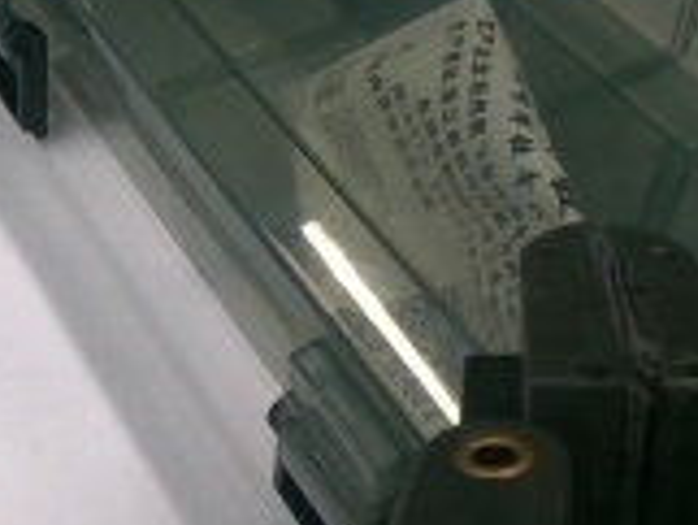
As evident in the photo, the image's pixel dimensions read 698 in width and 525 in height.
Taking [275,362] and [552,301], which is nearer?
[552,301]

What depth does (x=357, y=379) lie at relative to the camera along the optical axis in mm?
103

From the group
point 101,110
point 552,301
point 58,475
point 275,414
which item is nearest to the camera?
point 552,301

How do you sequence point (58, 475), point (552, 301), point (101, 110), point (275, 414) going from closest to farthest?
point (552, 301) → point (275, 414) → point (58, 475) → point (101, 110)

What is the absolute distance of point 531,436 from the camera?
0.235ft

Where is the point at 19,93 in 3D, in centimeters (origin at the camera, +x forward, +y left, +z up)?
(19.2, 6.1, 3.2)

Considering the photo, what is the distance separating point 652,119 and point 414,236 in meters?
0.073

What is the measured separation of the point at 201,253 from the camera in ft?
0.552

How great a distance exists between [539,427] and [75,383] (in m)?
0.108

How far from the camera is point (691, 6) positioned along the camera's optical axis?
0.687 feet

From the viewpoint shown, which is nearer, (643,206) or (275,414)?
(275,414)

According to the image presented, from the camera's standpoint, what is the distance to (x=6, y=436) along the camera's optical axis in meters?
0.160

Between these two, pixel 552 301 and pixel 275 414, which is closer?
pixel 552 301

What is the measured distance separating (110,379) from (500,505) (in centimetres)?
11.3

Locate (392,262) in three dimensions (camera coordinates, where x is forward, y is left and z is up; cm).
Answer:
(16.4, -0.8, 0.0)

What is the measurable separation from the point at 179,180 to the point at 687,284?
9.0 cm

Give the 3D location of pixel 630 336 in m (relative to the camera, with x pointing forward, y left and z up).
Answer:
(0.082, -0.025, -0.007)

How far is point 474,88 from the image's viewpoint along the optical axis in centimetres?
15.1

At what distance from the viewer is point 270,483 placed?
154 millimetres

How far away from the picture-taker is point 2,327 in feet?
0.569

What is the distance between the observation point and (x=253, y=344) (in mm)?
165

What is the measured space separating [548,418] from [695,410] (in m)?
0.012
